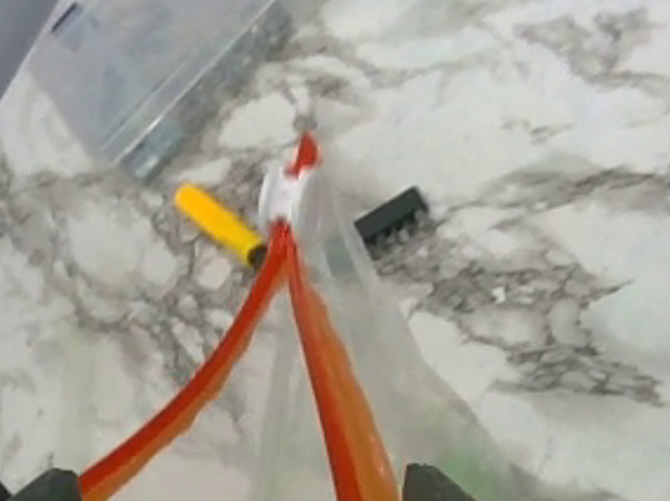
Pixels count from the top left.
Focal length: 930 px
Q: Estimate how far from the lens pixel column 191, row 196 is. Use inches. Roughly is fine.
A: The camera is 21 inches from pixel column 191, row 196.
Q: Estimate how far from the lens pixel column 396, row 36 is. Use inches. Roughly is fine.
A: The camera is 21 inches from pixel column 396, row 36.
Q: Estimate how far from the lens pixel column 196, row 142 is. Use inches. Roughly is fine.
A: The camera is 23 inches from pixel column 196, row 142.
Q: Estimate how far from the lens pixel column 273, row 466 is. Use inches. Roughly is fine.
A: The camera is 18 inches from pixel column 273, row 466.
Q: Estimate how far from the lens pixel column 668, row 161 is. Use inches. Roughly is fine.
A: The camera is 17 inches from pixel column 668, row 161.
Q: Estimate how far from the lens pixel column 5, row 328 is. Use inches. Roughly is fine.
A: The camera is 24 inches from pixel column 5, row 328.
